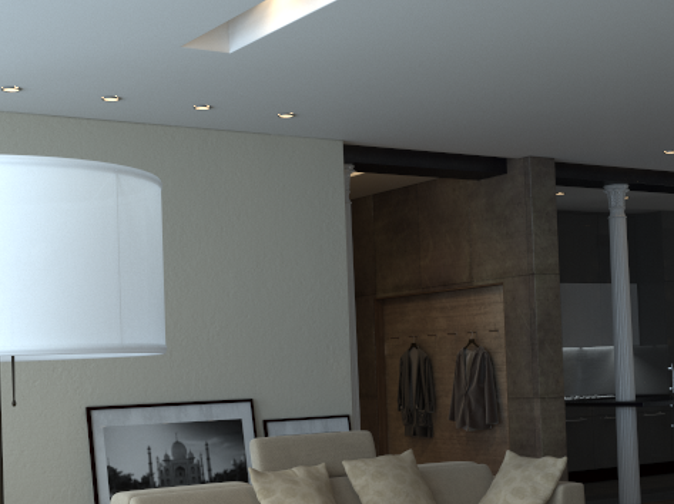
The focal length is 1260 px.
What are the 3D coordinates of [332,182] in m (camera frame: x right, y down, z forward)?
(-0.03, -0.50, 9.26)

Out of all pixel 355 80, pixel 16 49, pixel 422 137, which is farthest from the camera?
pixel 422 137

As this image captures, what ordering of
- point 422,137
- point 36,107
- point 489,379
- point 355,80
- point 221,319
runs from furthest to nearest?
1. point 489,379
2. point 422,137
3. point 221,319
4. point 36,107
5. point 355,80

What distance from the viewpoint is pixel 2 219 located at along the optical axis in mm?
2358

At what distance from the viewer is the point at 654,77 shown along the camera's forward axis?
756 cm

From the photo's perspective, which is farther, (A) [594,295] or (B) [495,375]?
(A) [594,295]

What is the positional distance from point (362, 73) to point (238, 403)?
2615 mm

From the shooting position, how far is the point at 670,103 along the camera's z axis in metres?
8.32

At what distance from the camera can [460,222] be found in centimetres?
1103

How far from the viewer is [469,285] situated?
35.8 ft

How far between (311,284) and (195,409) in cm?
127

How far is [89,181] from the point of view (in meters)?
2.45

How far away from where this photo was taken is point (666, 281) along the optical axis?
1414 centimetres

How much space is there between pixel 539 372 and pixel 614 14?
447cm

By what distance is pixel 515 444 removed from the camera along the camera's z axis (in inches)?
407

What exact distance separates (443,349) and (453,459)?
99 cm

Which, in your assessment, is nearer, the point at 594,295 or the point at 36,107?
the point at 36,107

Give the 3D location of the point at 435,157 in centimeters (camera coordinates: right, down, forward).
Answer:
(79, -76, 1013)

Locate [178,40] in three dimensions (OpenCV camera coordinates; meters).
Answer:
(-0.79, -1.06, 6.48)

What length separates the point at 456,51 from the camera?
6.83m

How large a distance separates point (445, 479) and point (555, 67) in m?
2.53

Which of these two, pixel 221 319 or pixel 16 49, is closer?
pixel 16 49

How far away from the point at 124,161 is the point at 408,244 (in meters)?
3.91
